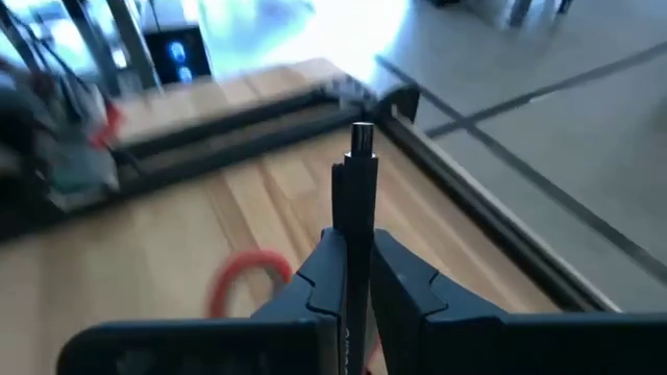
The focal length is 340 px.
In terms of depth, which comes first from the camera: the point at <472, 127> or the scissors at <354, 198>?
Answer: The scissors at <354, 198>
So how far away from us is the point at <550, 250> in this picture in centimeters? Roughly is fine.
Answer: 29 centimetres
Is it the point at <445, 213> or the point at <572, 100> that's farther from the camera?
Answer: The point at <572, 100>
i need the depth for the point at <548, 333>
Measure in centimeters. Roughly is fine.
Answer: 4 centimetres
